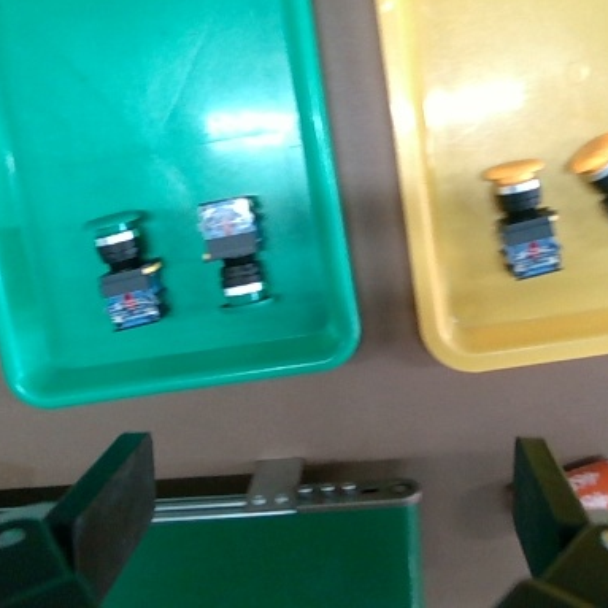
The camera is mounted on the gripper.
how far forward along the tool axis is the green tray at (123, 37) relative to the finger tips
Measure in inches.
11.2 in
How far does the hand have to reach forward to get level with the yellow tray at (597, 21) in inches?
11.1 in
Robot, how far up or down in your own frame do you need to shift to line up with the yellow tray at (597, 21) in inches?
Up: 6.8 in
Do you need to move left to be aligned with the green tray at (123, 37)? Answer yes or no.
Yes
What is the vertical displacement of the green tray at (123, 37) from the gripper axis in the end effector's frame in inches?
Up: 6.4 in
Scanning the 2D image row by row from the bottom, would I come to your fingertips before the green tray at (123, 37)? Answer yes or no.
Yes
